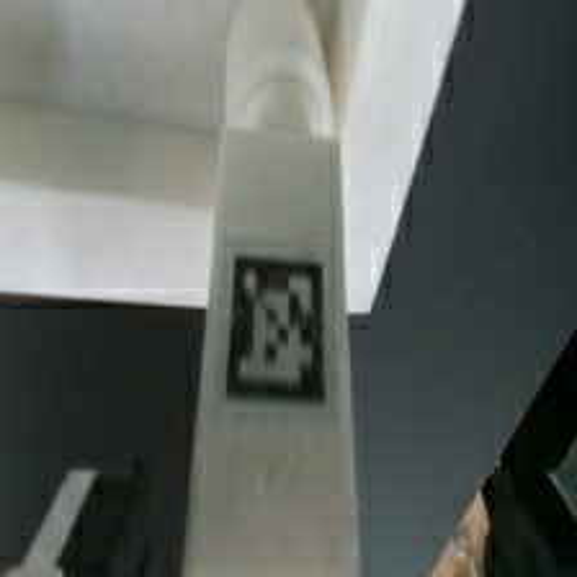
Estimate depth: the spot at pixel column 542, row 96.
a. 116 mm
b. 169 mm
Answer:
b
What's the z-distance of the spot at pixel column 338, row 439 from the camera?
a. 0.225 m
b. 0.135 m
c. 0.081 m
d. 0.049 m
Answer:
c
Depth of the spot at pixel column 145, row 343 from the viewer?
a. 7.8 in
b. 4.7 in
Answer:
a
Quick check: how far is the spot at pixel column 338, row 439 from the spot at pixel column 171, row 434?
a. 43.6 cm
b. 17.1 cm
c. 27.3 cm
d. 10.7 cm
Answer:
b
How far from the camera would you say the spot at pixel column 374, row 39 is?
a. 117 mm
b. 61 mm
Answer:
a
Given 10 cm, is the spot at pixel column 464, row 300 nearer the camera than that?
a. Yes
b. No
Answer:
b
